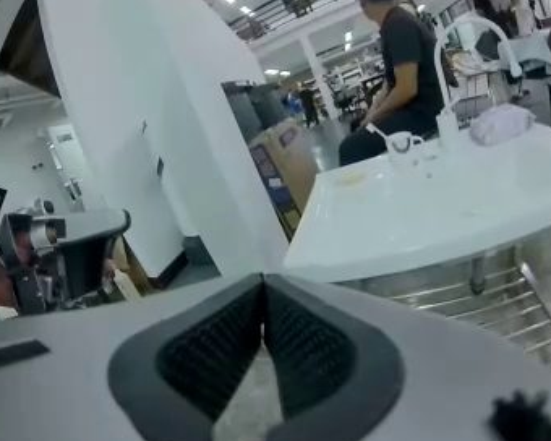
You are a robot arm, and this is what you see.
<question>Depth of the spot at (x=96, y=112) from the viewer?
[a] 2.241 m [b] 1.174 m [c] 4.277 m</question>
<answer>b</answer>
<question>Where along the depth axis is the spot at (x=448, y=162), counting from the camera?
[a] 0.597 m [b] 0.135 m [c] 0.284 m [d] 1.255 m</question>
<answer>a</answer>
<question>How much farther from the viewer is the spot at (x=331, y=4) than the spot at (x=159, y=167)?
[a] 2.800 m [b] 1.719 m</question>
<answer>a</answer>
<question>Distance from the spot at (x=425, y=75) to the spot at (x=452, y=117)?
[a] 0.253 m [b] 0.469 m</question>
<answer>b</answer>
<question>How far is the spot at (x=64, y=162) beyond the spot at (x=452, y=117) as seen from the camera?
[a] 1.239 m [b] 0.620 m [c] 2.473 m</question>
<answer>c</answer>
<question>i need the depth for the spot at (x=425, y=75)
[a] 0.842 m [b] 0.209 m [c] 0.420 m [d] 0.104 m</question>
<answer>a</answer>
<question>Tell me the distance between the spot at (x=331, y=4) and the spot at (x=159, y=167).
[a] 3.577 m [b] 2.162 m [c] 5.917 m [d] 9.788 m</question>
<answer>c</answer>
